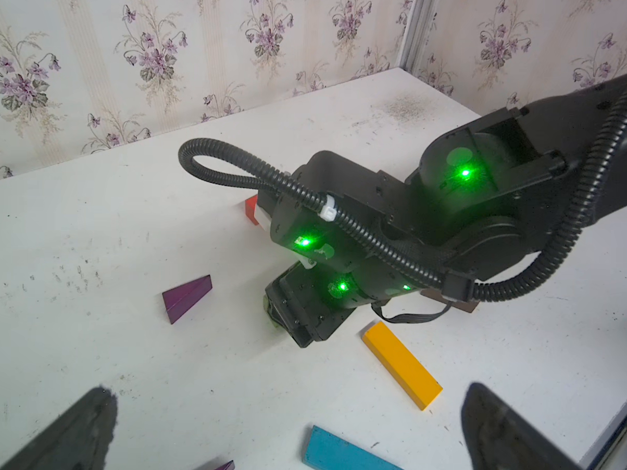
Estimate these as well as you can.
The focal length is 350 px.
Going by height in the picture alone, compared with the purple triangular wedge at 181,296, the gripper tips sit lower.
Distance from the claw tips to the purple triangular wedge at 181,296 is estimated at 342 millimeters.
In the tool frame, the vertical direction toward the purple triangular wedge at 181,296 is down.
